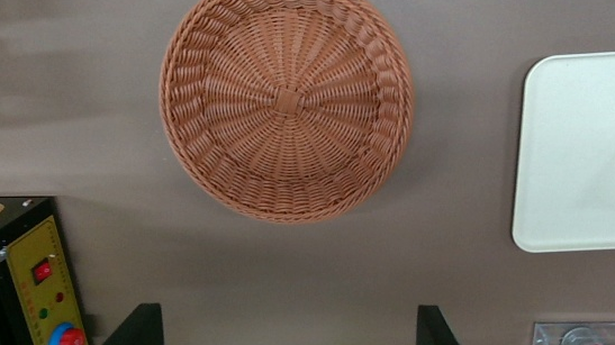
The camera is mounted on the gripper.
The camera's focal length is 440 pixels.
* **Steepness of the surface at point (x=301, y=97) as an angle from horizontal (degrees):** 2
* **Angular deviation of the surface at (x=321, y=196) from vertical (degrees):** 38
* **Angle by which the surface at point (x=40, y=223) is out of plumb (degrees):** 2
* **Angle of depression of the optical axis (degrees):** 69
